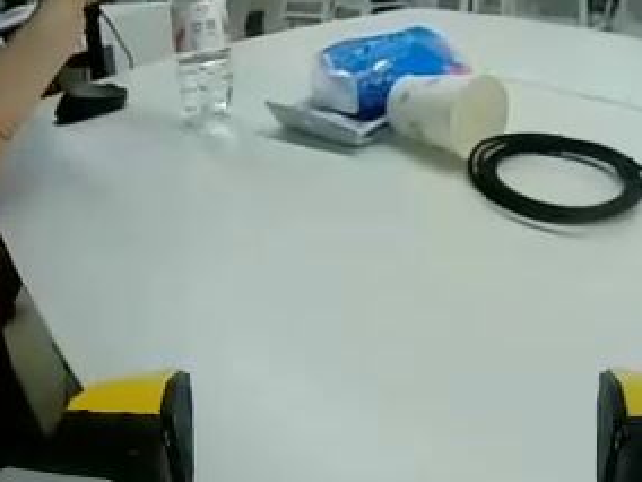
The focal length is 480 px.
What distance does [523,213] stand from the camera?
11.42 inches

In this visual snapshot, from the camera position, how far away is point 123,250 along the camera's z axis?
294 millimetres

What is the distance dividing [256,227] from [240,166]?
9.8cm

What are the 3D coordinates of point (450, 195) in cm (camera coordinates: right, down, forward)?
(9.1, -3.1, 32.5)

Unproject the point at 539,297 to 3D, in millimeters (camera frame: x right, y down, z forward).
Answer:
(111, 32, 228)

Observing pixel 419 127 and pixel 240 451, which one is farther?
pixel 419 127

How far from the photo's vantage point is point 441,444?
0.549 ft

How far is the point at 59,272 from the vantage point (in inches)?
10.76

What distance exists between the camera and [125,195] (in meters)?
0.356

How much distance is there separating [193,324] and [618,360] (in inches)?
8.04

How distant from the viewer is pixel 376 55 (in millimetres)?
426

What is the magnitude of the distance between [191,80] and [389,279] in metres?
0.311

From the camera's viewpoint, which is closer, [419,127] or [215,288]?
[215,288]

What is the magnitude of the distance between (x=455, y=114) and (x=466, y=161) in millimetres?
47

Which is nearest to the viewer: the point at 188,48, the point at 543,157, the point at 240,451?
the point at 240,451

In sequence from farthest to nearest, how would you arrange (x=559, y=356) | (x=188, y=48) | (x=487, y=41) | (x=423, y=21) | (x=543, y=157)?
(x=423, y=21) > (x=487, y=41) > (x=188, y=48) > (x=543, y=157) > (x=559, y=356)

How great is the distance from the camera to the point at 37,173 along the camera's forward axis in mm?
405

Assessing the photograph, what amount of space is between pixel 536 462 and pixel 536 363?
0.173 feet

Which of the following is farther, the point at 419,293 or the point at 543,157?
the point at 543,157

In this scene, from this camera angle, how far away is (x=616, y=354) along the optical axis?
18.8 cm

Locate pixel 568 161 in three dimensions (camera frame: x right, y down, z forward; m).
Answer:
(0.203, -0.061, 0.352)

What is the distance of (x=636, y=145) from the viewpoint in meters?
0.370

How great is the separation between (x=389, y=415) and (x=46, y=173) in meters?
0.387
